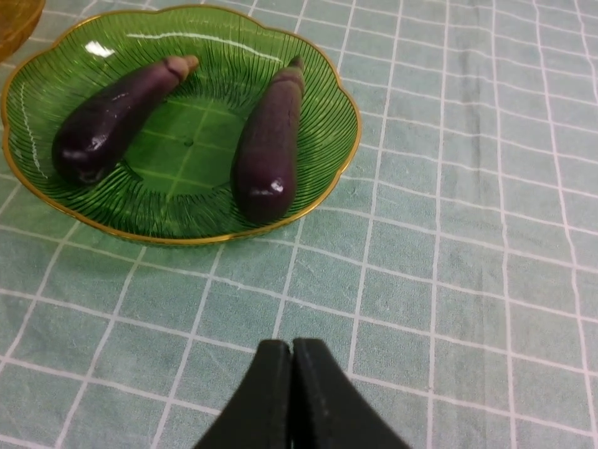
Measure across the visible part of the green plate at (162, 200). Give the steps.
Real size ≈ 24.7 cm
Edge pixels: (4, 139), (358, 112)
Size in the image = √((358 - 4)² + (139 - 112)²) = 355 px
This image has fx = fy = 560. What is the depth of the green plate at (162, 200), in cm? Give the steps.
Distance = focal length × real size / size in the image = 560 × 24.7 / 355 = 39.0 cm
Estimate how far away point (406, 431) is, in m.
0.31
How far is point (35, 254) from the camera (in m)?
0.36
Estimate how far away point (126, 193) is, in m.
0.40
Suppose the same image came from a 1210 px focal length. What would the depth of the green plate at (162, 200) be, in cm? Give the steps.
Distance = focal length × real size / size in the image = 1210 × 24.7 / 355 = 84.2 cm
